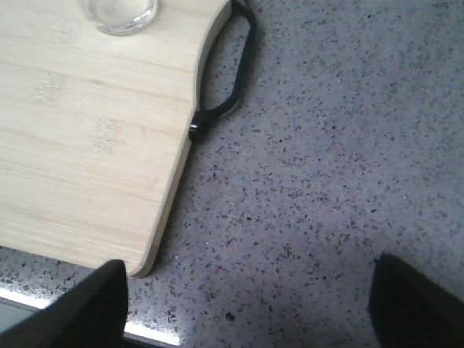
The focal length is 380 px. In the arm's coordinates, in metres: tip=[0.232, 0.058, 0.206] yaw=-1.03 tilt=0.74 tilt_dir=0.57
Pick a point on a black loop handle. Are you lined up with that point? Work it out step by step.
Black loop handle: pixel (244, 61)
Where the gripper would land, going straight down: (261, 305)
Error right in the image ≈ -0.004 m
Error up in the image ≈ 0.141 m
Image right, in the arm's axes = (cos(yaw), sin(yaw)) = (cos(-1.03), sin(-1.03)) = (0.515, -0.857)
Image up, in the arm's axes = (-sin(yaw), cos(yaw)) = (0.857, 0.515)
Move = error right × image right + error up × image up = -0.004 × (0.515, -0.857) + 0.141 × (0.857, 0.515) = (0.119, 0.076) m
Target = tip + move = (0.232, 0.058) + (0.119, 0.076) = (0.351, 0.134) m
Distance to move = √(0.119² + 0.076²) = 0.141 m
Lined up (within 0.02 m)? 0.141 ≥ 0.02, so no
